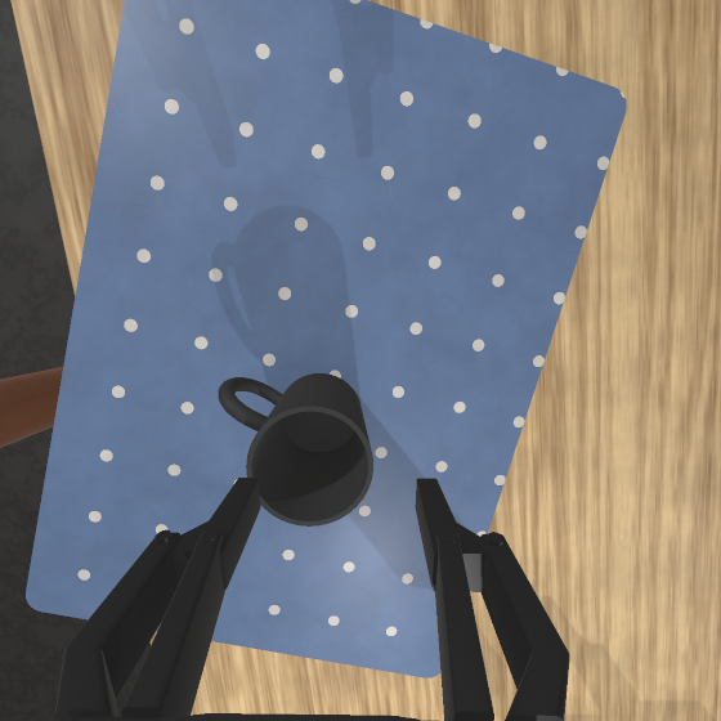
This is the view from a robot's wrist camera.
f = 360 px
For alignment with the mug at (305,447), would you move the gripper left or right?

Confirmed: left.

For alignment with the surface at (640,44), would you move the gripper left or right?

Hmm, right.

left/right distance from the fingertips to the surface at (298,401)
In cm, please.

Looks like 2.7 cm left.

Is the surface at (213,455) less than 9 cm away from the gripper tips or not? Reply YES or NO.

NO

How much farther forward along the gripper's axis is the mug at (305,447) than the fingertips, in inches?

Roughly 5.4 in ahead of the tips.

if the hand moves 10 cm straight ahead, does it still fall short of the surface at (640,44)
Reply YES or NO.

YES

